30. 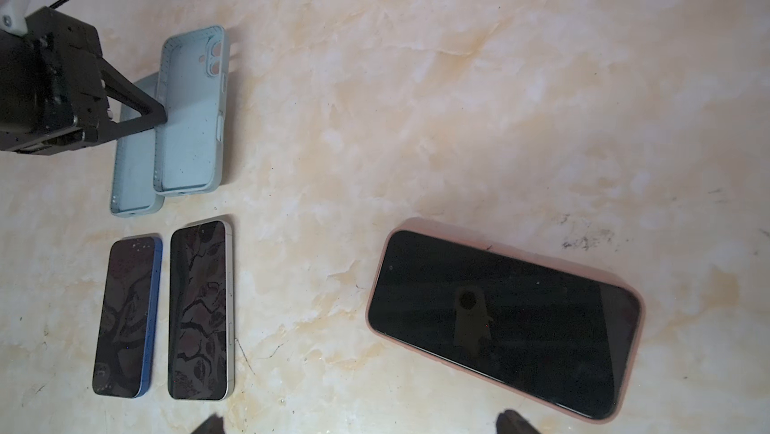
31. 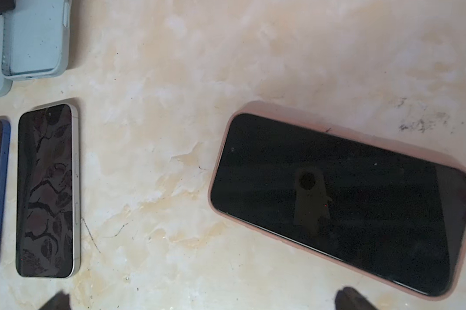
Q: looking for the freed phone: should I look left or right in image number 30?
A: right
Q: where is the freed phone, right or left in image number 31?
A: right
